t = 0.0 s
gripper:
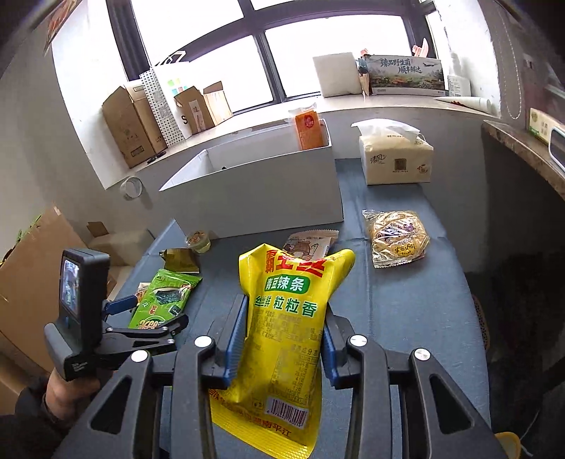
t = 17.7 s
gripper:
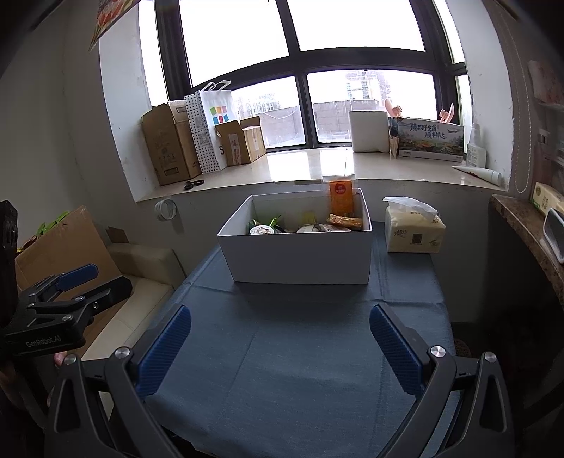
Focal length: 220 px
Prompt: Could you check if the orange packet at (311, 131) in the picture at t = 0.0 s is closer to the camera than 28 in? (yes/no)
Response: Yes

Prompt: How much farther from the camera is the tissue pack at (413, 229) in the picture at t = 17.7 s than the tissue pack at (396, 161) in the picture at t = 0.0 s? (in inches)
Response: 3.1 in

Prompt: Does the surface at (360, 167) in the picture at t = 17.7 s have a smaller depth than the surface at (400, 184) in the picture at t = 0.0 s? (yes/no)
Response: No

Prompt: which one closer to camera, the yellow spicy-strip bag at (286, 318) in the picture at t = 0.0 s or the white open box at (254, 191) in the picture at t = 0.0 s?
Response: The yellow spicy-strip bag

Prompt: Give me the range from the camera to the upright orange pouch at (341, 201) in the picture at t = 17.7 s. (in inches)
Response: 19.9 in

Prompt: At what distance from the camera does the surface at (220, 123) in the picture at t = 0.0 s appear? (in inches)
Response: 32.4 in

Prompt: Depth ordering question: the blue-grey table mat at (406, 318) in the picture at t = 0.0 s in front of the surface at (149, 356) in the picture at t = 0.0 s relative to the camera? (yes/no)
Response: No

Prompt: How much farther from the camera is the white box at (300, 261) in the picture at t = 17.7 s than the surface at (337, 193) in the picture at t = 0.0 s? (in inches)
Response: 4.2 in

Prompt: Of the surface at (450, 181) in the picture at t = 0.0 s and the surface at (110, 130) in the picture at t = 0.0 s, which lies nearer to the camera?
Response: The surface at (450, 181) in the picture at t = 0.0 s

